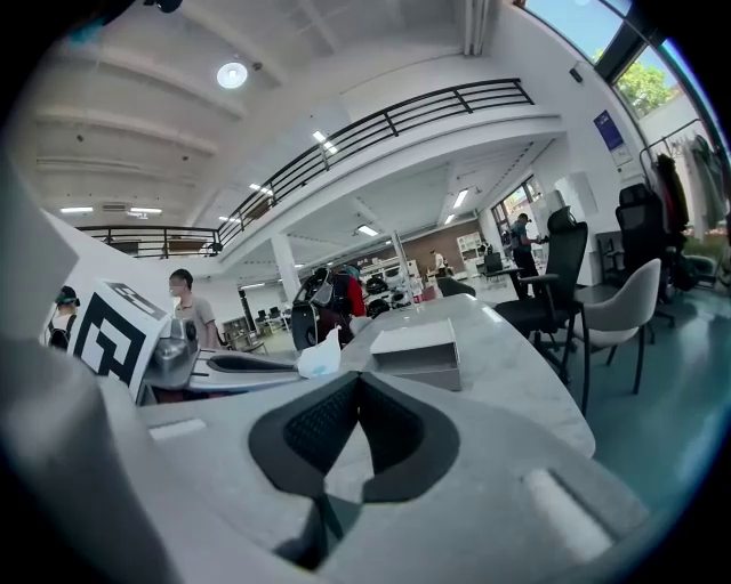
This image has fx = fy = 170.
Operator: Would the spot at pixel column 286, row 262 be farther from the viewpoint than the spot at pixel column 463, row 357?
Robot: yes
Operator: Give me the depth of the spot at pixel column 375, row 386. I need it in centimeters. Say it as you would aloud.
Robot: nine centimetres
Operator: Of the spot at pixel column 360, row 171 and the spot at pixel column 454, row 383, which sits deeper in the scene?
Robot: the spot at pixel column 360, row 171
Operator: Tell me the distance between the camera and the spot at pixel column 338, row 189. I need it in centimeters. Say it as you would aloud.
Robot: two hundred forty-three centimetres
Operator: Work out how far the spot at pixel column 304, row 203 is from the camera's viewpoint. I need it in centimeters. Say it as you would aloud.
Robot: two hundred sixty-seven centimetres
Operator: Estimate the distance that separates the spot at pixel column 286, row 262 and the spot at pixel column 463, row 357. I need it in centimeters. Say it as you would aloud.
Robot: three hundred nineteen centimetres
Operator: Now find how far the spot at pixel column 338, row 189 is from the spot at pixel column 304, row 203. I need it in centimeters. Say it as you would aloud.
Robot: sixty-seven centimetres
